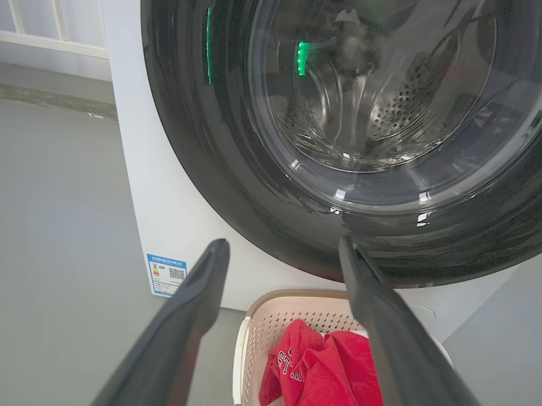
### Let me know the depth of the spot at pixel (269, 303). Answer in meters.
0.421

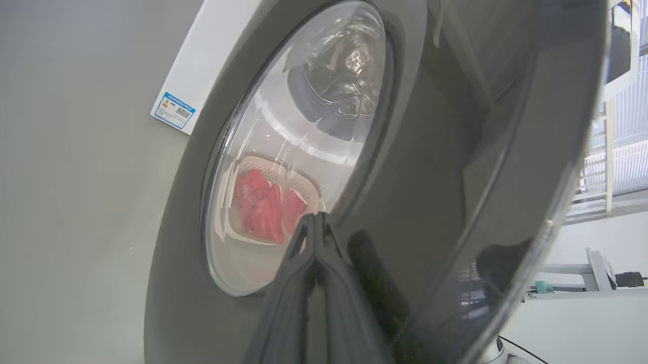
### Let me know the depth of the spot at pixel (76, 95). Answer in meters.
0.486

